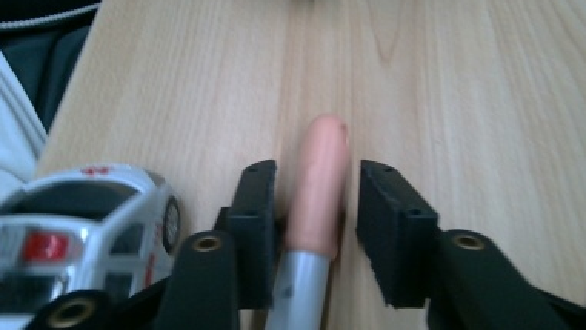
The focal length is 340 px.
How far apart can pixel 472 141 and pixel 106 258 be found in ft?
0.40

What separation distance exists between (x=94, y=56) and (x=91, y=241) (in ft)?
0.31

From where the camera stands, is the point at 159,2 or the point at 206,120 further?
the point at 159,2

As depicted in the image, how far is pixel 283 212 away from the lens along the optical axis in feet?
0.32

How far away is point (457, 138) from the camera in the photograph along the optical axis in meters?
0.12

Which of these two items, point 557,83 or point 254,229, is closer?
point 254,229

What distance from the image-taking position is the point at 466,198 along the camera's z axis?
0.12 m

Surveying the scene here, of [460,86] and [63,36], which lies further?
[63,36]

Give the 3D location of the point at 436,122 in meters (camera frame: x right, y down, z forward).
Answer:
(0.054, -0.016, 0.127)

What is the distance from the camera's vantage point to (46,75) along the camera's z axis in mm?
197

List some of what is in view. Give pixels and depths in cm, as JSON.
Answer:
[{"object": "toy police car", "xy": [63, 226], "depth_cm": 6.8}]

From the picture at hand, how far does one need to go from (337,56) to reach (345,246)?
0.08 metres

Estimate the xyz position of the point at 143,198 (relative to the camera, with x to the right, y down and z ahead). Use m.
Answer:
(-0.038, 0.009, 0.085)

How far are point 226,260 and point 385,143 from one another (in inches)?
3.19

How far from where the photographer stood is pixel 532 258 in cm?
10.8

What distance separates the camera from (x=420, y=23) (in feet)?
0.48

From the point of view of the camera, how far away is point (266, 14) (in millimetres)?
145

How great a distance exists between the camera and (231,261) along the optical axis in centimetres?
6.0
